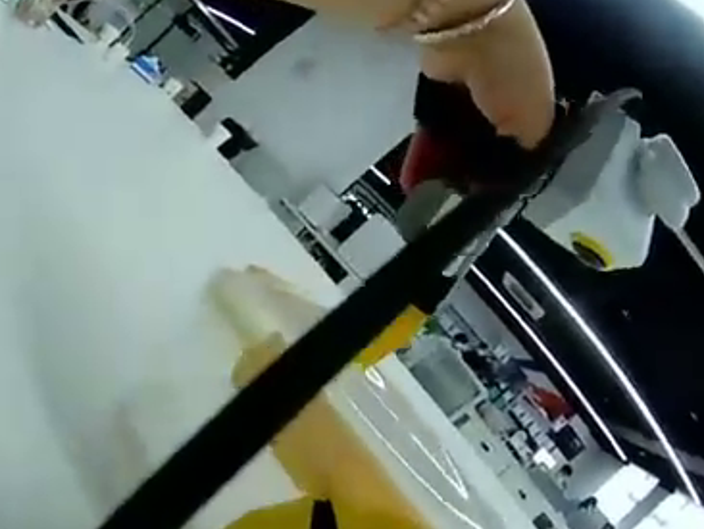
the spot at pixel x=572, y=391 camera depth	14.3 feet
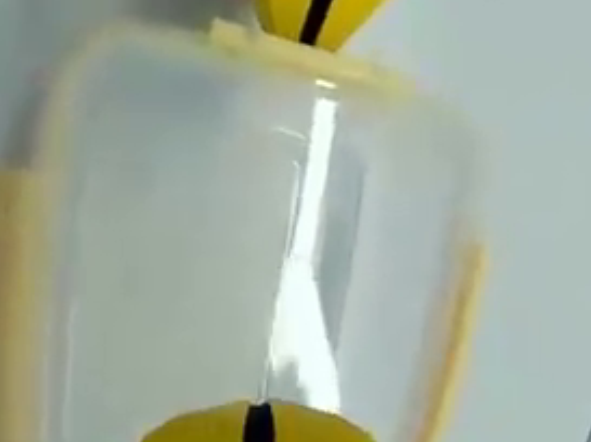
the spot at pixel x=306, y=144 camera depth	0.7 feet
